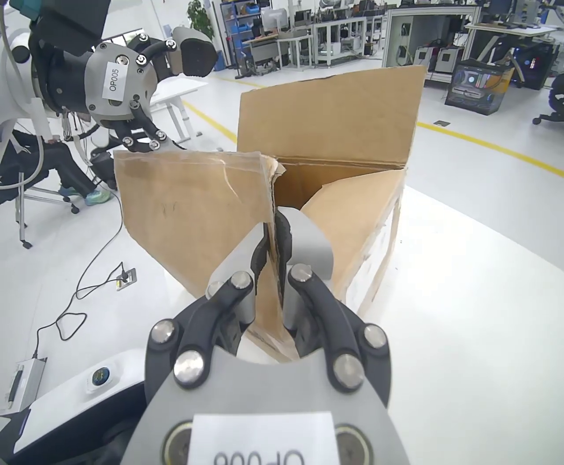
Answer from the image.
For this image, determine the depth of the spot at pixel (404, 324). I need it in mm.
304 mm.
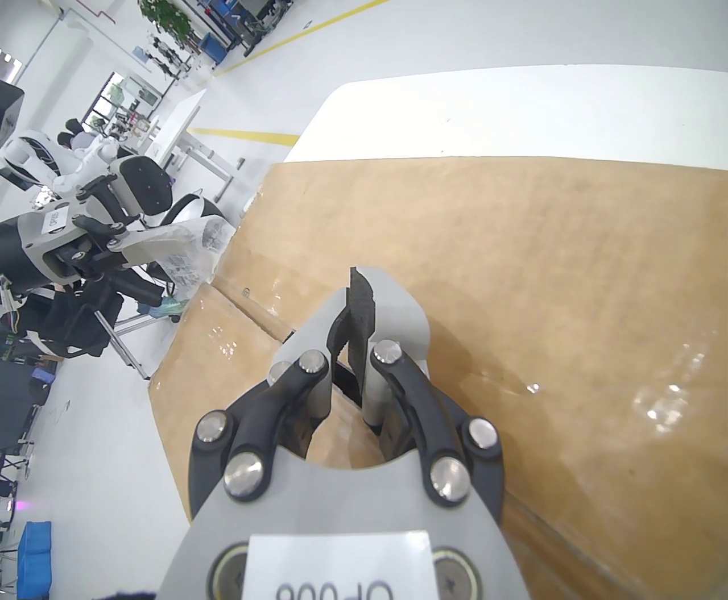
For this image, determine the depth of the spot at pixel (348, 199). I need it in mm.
171 mm.
